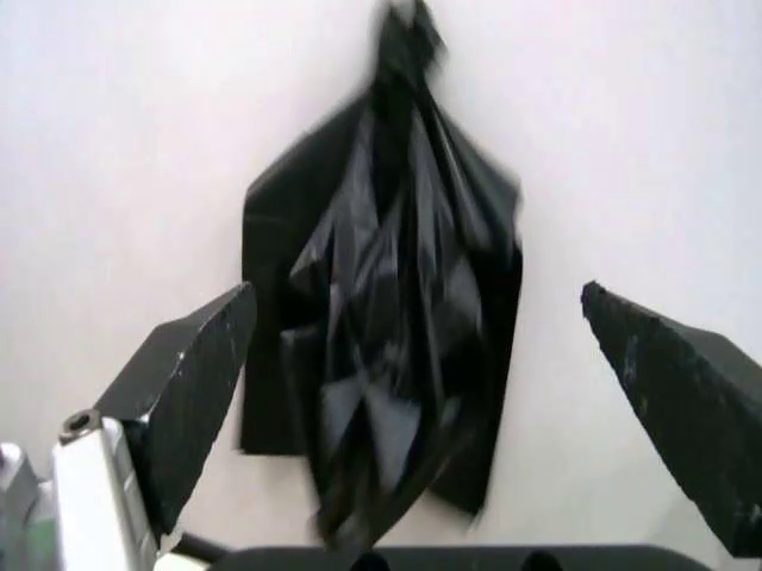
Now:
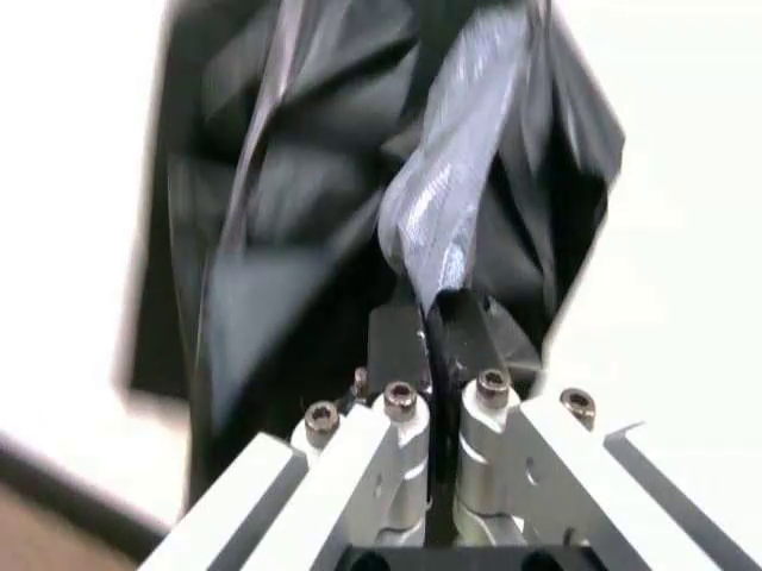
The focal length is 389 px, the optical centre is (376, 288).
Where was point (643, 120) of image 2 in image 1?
[543, 180]
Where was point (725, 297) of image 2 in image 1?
[642, 266]
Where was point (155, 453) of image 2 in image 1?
[282, 526]
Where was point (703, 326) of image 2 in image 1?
[635, 292]
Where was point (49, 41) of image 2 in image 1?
[187, 280]
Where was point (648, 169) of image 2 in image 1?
[557, 207]
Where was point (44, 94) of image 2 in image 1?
[187, 311]
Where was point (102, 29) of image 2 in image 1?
[214, 261]
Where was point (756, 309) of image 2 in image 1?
[667, 266]
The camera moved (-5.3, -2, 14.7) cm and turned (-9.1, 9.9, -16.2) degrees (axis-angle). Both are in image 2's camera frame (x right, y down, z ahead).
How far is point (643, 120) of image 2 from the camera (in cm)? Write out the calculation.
In image 1: (543, 180)
Lens distortion: small, but non-square pixels can throw off triangulation
Depth ≈ 26.0 cm
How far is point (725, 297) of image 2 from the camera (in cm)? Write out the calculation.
In image 1: (642, 266)
Lens distortion: small
With the camera's turn undone = (642, 266) rotated by (9.1, -9.9, 16.2) degrees = (559, 269)
Parallax in x = 559 − 725 = -166 px
Pixels from centre = 559 − 376 = 183 px
Depth = (focal length × move right − pixels from centre × move ahead) / parallax = (389 × (-5.3) − 183 × 14.7) / (-166) = (-2061.7 − 2690.1) / (-166) = -4751.8 / (-166) = 28.6 cm
